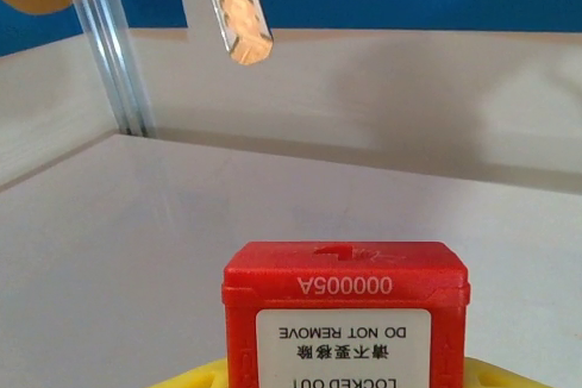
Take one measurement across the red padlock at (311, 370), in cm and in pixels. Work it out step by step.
Physical size ~ 3.7 cm
Endpoints: (229, 370), (463, 370)
Size in the image = 463 - 229 = 234 px
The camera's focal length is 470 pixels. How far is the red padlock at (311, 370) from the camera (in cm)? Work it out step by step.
Depth = focal length * physical size / size in the image = 470 * 3.7 / 234 = 7.4 cm
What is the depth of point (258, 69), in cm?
57.7
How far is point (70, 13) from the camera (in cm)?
58.4
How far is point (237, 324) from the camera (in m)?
0.072
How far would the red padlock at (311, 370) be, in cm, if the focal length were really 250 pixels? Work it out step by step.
Depth = focal length * physical size / size in the image = 250 * 3.7 / 234 = 4.0 cm
